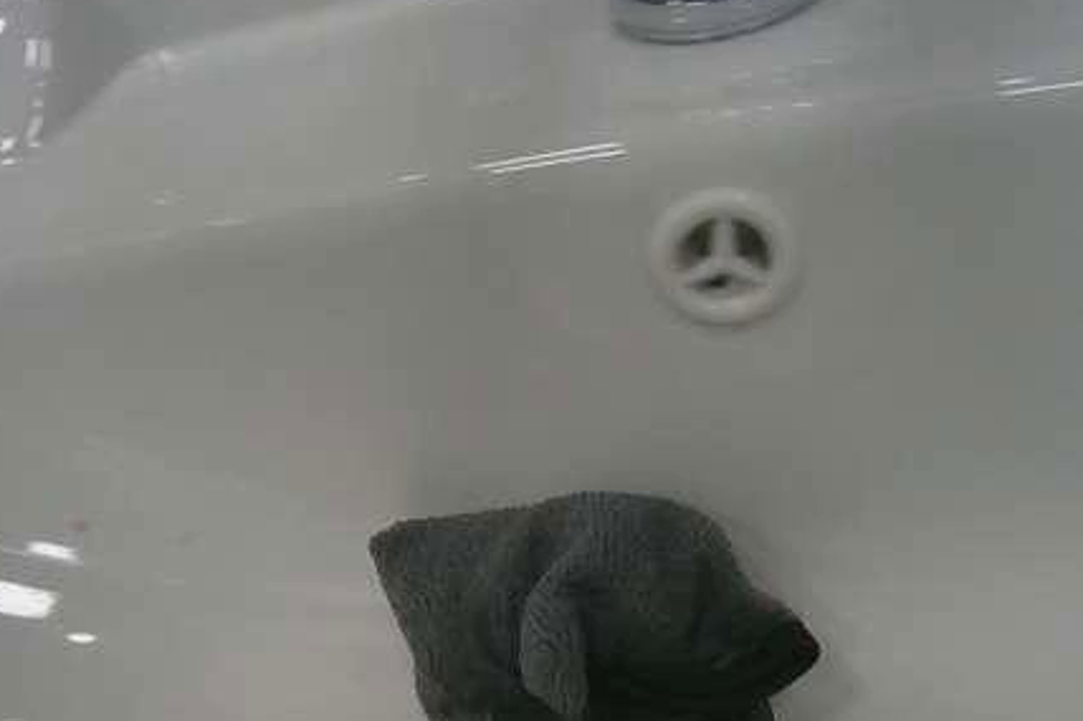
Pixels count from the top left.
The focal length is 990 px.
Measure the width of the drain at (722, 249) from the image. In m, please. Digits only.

0.027

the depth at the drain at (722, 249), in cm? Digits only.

18.7

